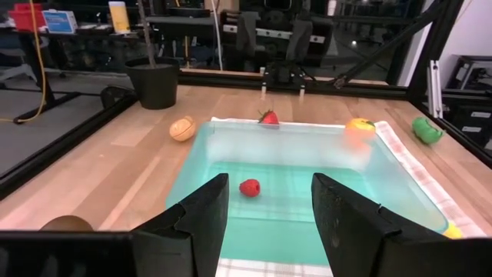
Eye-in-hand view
Operator: Depth estimate for the small red strawberry at 250,185, please. Report lengths in inches. Digits only.
Robot: 12.7
Operator: The small red strawberry at 250,185 is the target. How far do I shift sideways and vertically to align (inches)?
Robot: left: 0.3, then down: 4.3
